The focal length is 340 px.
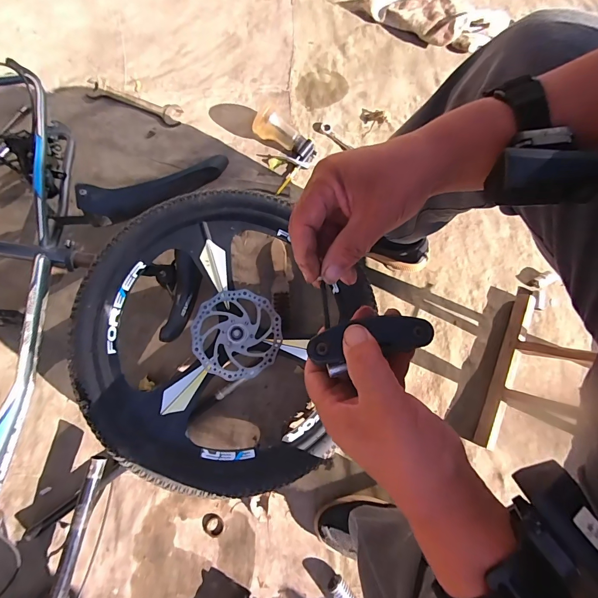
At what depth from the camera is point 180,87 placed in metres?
0.898

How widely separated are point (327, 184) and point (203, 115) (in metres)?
0.782

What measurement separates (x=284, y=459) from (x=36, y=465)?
506mm

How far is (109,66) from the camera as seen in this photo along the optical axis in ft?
2.983

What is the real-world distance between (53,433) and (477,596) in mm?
791

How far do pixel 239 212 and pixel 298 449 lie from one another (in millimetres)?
443

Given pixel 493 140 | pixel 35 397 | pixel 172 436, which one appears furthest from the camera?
pixel 35 397

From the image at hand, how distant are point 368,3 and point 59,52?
83.5 centimetres

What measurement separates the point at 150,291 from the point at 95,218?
7.15 inches

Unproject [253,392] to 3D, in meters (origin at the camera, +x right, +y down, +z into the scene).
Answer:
(-0.094, 0.193, 0.714)

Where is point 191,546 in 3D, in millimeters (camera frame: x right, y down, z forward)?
(-202, 468, 650)

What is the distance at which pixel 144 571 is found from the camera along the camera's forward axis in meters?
0.641

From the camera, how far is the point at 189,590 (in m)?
0.636

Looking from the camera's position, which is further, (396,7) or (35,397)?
(396,7)

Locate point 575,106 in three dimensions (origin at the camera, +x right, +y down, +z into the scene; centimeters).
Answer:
(18.6, -12.9, 23.1)

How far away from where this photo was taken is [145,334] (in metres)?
0.762

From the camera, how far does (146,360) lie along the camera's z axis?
2.388ft

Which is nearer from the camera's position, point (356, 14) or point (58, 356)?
point (58, 356)

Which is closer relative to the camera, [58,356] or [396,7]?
[58,356]

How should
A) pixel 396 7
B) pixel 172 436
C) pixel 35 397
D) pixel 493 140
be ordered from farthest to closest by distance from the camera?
pixel 396 7, pixel 35 397, pixel 172 436, pixel 493 140

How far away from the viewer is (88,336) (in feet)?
1.842

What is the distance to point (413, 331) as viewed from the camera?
236mm

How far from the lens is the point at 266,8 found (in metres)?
0.962
